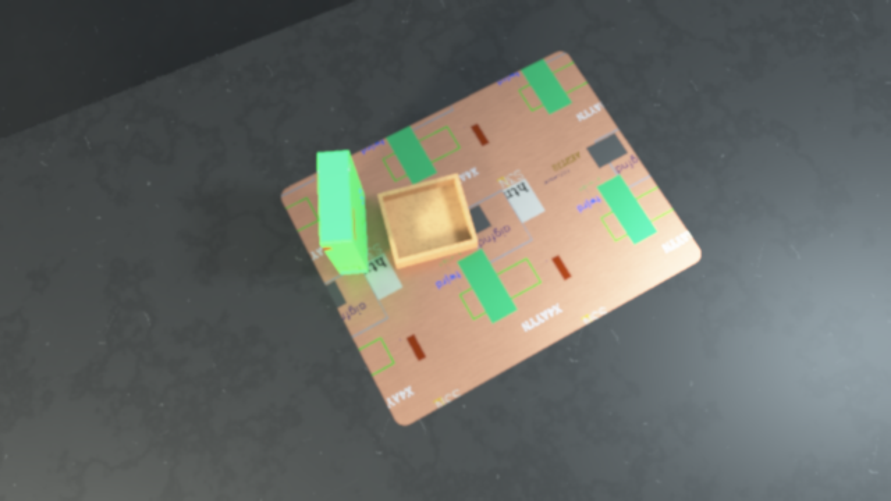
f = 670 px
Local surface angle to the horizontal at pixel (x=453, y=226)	0 degrees
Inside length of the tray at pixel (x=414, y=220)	6.9 cm
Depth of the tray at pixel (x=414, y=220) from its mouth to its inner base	1.4 cm
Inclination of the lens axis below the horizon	75 degrees
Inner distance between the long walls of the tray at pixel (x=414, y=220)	6.1 cm
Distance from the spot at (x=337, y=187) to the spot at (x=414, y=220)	11.5 cm
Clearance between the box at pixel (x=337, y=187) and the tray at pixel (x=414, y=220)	1.4 cm
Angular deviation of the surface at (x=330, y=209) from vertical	90 degrees
